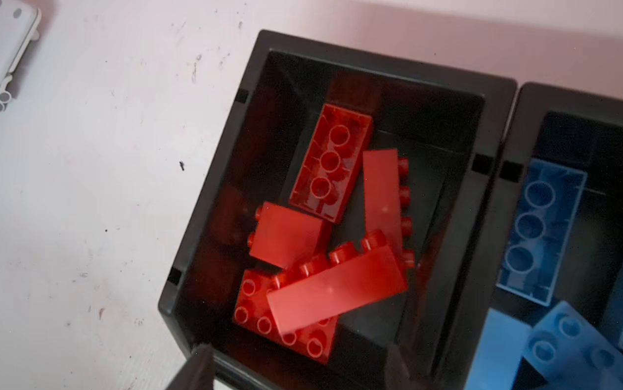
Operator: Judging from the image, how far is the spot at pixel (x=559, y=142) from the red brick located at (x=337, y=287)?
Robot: 11 centimeters
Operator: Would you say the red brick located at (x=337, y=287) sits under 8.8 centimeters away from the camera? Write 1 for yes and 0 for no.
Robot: 0
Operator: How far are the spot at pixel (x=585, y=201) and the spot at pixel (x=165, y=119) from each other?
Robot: 29 centimeters
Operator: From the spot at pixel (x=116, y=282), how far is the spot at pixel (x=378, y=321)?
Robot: 20 centimeters
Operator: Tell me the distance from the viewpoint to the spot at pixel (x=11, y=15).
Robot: 31 centimeters
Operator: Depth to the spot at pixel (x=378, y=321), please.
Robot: 21 centimeters
